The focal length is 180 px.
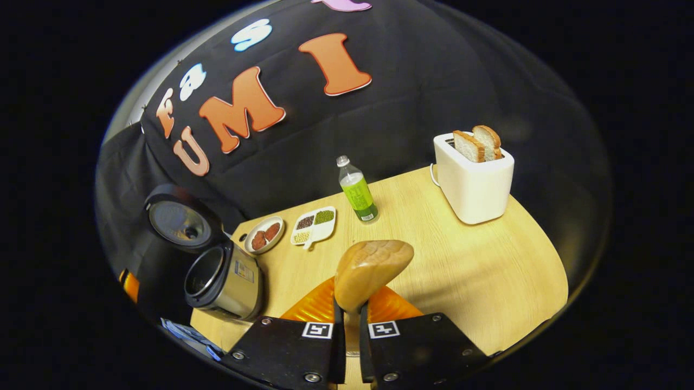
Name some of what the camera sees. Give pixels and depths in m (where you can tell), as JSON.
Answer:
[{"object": "white toaster", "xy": [477, 181], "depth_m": 0.244}, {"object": "green bottle", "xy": [358, 192], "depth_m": 0.415}, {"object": "cooker", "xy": [222, 276], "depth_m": 0.263}, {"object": "wooden table", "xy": [488, 271]}, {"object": "spoon", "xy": [371, 268], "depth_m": 0.077}, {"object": "small plate", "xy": [263, 235], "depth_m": 0.620}]

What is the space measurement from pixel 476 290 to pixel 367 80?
0.691 meters

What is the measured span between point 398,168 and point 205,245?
73.0 cm

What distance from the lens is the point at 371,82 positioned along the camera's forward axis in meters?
0.448

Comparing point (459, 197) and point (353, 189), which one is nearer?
point (459, 197)

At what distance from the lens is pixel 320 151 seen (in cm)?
62.7

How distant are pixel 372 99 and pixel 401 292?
2.024 feet

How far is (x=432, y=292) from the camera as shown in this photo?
0.803ft

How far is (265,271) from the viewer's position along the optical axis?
46.4 centimetres

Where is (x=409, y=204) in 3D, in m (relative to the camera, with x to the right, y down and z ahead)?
(0.174, 0.018, 0.473)

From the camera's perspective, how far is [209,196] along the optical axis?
2.720 feet

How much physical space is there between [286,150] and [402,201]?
47.8cm

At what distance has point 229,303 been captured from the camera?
0.234 meters

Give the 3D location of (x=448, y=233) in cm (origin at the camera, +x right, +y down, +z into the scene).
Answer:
(22.5, 8.9, 33.7)

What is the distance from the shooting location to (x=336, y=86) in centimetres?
46.3

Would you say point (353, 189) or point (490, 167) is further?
point (353, 189)

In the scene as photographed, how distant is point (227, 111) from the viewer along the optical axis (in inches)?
19.68

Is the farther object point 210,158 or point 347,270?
point 210,158
